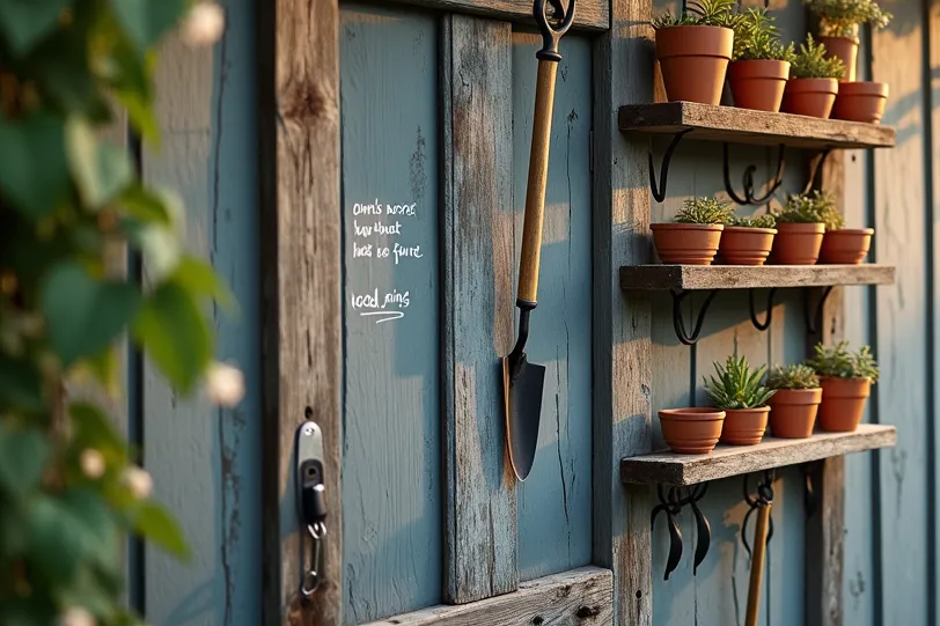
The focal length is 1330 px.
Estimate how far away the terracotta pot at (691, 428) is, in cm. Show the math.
Edge pixels: (658, 417), (725, 417)
Actual span ≈ 13.0 cm
Span in pixels = 725 − 658 = 67 px
Distance from the camera = focal length × actual span / span in pixels = 1330 × 13.0 / 67 = 258.1 cm
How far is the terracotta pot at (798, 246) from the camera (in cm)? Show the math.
Edge pixels: (773, 242), (822, 241)
Actual span ≈ 10.7 cm
Span in pixels = √((822 − 773)² + (242 − 241)²) = 49 px
Distance from the camera = focal length × actual span / span in pixels = 1330 × 10.7 / 49 = 290.4 cm
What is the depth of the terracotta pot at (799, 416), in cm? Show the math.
Edge pixels: (770, 403), (820, 403)
Actual span ≈ 11.0 cm
Span in pixels = 820 − 770 = 50 px
Distance from the camera = focal length × actual span / span in pixels = 1330 × 11.0 / 50 = 292.6 cm
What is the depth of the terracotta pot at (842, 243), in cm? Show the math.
Edge pixels: (821, 246), (870, 246)
Actual span ≈ 11.3 cm
Span in pixels = 870 − 821 = 49 px
Distance from the camera = focal length × actual span / span in pixels = 1330 × 11.3 / 49 = 306.7 cm
